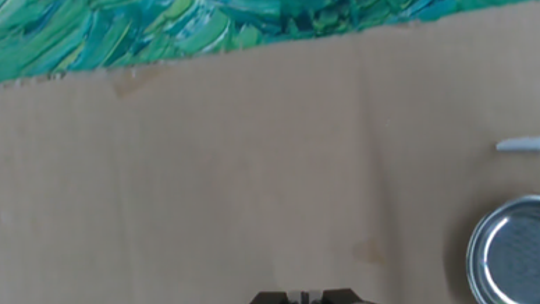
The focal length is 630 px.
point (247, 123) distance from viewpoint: 11.5in
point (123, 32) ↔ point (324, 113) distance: 4.0in
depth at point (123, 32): 11.8in
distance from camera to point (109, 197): 11.6in
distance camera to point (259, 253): 11.4in
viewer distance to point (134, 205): 11.6in
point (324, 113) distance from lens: 11.5in
